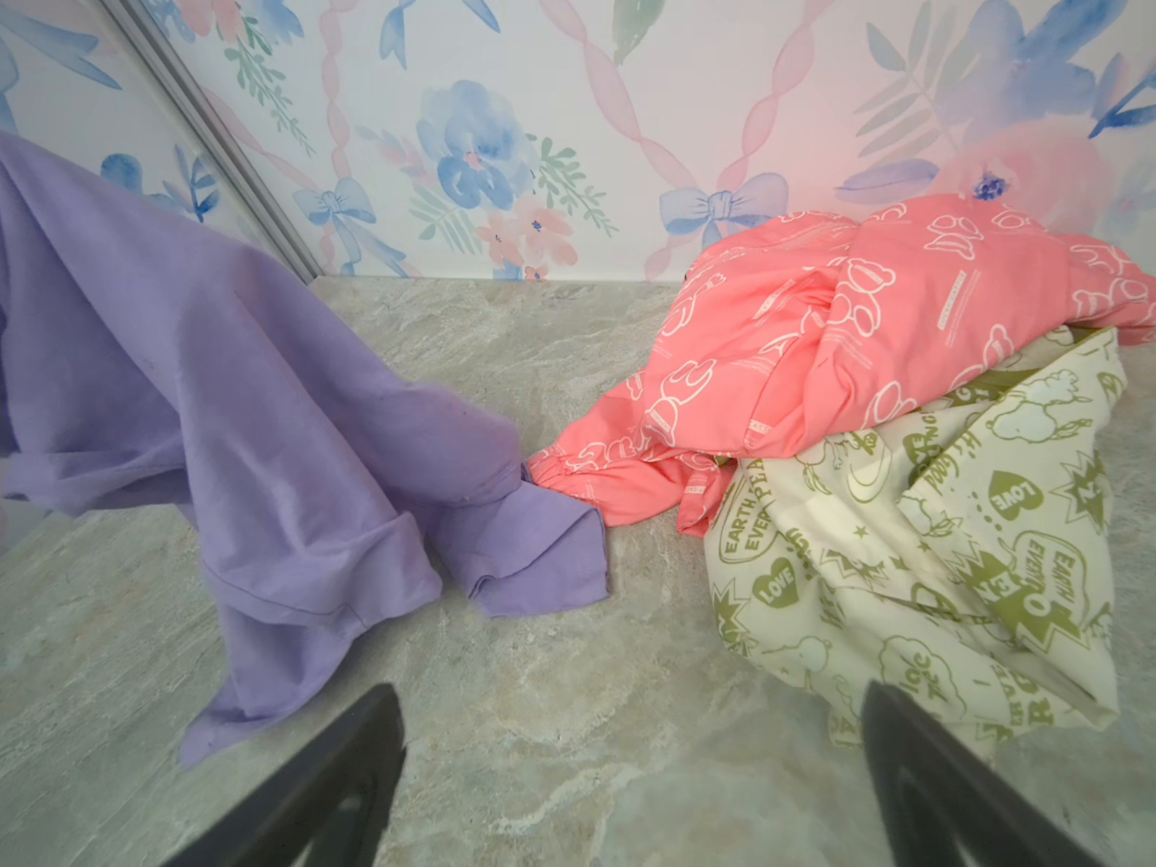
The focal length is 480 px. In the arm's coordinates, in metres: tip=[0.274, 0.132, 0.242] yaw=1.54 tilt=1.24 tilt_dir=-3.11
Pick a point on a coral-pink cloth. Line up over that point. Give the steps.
Coral-pink cloth: pixel (831, 320)
Where the gripper would land: (704, 846)
Offset right in the picture ≈ 0.108 m
Offset up in the picture ≈ 0.213 m
Picture right, in the arm's axes = (cos(yaw), sin(yaw)) = (cos(1.54), sin(1.54)) = (0.031, 1.000)
Picture up, in the arm's axes = (-sin(yaw), cos(yaw)) = (-1.000, 0.031)
Move = offset right * picture right + offset up * picture up = 0.108 * (0.031, 1.000) + 0.213 * (-1.000, 0.031) = (-0.210, 0.115) m
Goal = tip + move = (0.274, 0.132) + (-0.210, 0.115) = (0.064, 0.247) m
Distance to move = sqrt((-0.210)^2 + 0.115^2) = 0.239 m
Lined up before moving (within 0.02 m)? 0.239 >= 0.02, so no
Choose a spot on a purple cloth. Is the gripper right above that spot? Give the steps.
Purple cloth: pixel (176, 381)
Where the gripper would land: (704, 846)
Offset right in the picture ≈ -0.224 m
Offset up in the picture ≈ 0.152 m
Picture right, in the arm's axes = (cos(yaw), sin(yaw)) = (cos(1.54), sin(1.54)) = (0.031, 1.000)
Picture up, in the arm's axes = (-sin(yaw), cos(yaw)) = (-1.000, 0.031)
Move = offset right * picture right + offset up * picture up = -0.224 * (0.031, 1.000) + 0.152 * (-1.000, 0.031) = (-0.159, -0.219) m
Goal = tip + move = (0.274, 0.132) + (-0.159, -0.219) = (0.115, -0.087) m
Distance to move = sqrt((-0.159)^2 + (-0.219)^2) = 0.271 m
Lined up (within 0.02 m)? 0.271 >= 0.02, so no
